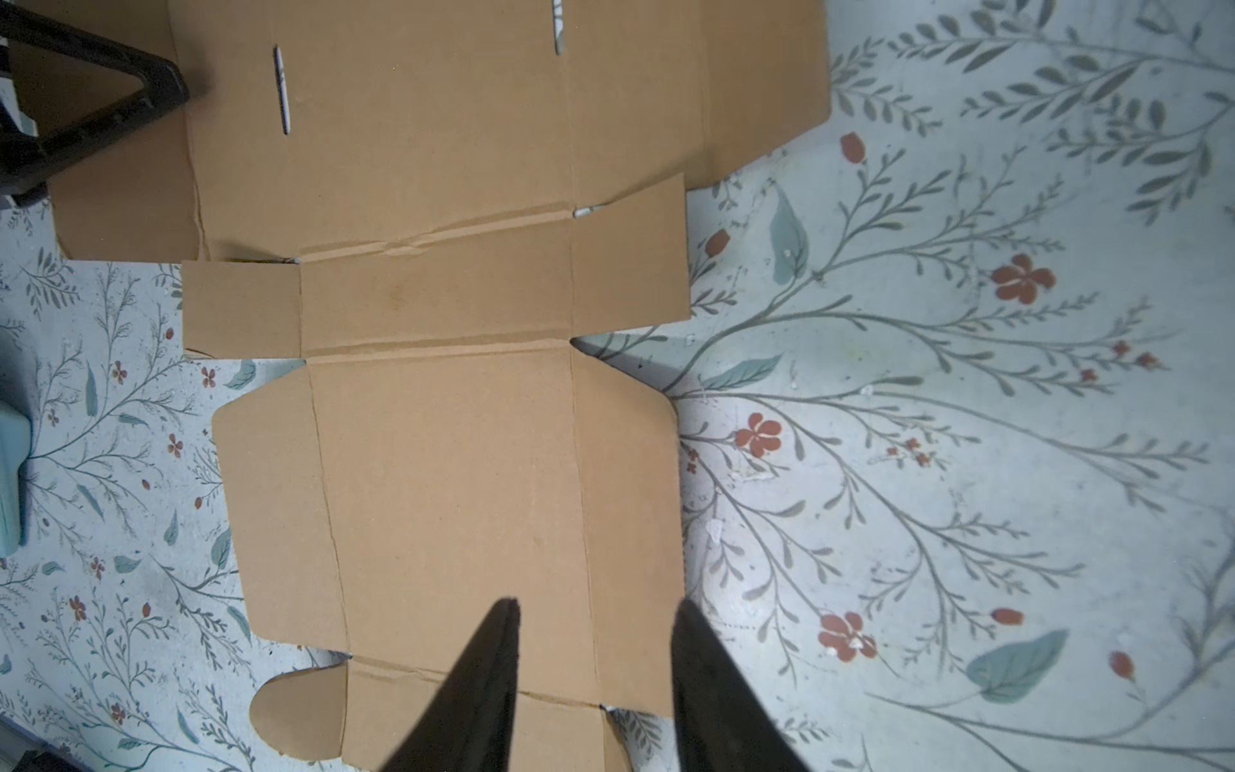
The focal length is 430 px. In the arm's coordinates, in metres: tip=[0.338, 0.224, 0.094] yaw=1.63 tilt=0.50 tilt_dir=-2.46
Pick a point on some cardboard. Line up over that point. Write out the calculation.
Cardboard: pixel (452, 127)
Going straight down, the gripper lands at: (663, 501)
Offset right in the image ≈ -0.093 m
Offset up in the image ≈ 0.146 m
Image right, in the arm's axes = (cos(yaw), sin(yaw)) = (cos(1.63), sin(1.63)) = (-0.059, 0.998)
Image up, in the arm's axes = (-sin(yaw), cos(yaw)) = (-0.998, -0.059)
Move = offset right · image right + offset up · image up = -0.093 · (-0.059, 0.998) + 0.146 · (-0.998, -0.059) = (-0.140, -0.101) m
Goal = tip + move = (0.338, 0.224) + (-0.140, -0.101) = (0.198, 0.123) m
Length of the move = √((-0.140)² + (-0.101)²) = 0.173 m
Lined up before moving (within 0.02 m)? 0.173 ≥ 0.02, so no
